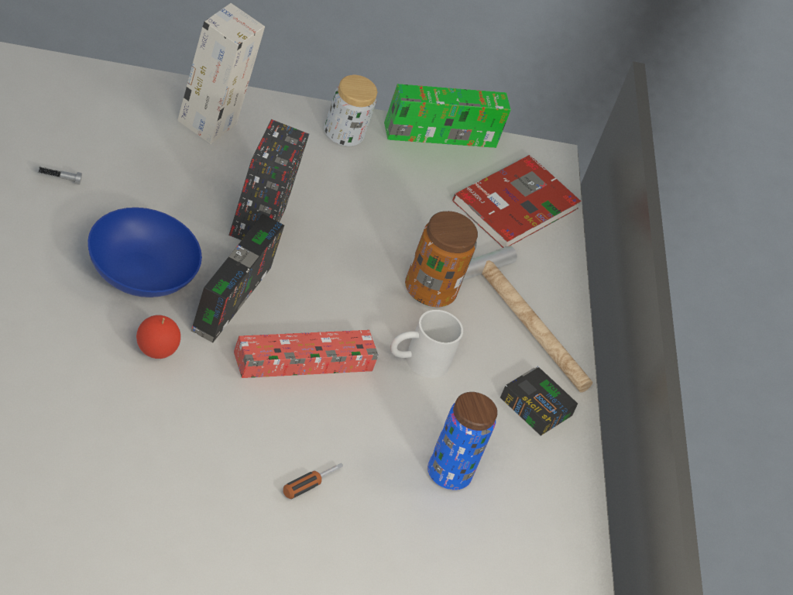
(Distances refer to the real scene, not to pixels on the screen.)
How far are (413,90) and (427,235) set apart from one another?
1.150 feet

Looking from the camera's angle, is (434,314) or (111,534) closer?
(111,534)

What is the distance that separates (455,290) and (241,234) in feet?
1.089

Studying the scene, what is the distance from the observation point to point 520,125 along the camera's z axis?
5848 millimetres

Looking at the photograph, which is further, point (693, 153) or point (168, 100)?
point (693, 153)

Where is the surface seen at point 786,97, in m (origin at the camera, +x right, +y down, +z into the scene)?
(0.881, -0.452, 6.142)

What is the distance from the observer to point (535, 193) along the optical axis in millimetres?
4289

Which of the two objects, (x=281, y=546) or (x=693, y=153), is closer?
(x=281, y=546)

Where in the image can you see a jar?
(462,441)

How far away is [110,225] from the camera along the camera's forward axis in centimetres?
399.2

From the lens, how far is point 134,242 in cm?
401.2

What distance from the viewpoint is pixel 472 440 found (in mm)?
3765

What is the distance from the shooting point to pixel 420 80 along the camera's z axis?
19.248 feet

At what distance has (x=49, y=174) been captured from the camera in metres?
4.063

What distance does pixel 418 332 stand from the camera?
3.950 meters

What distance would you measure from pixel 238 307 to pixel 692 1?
2592 mm

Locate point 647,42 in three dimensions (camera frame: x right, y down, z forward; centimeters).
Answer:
(56.7, -57.7, 615.0)

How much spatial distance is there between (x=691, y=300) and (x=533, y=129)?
540 mm
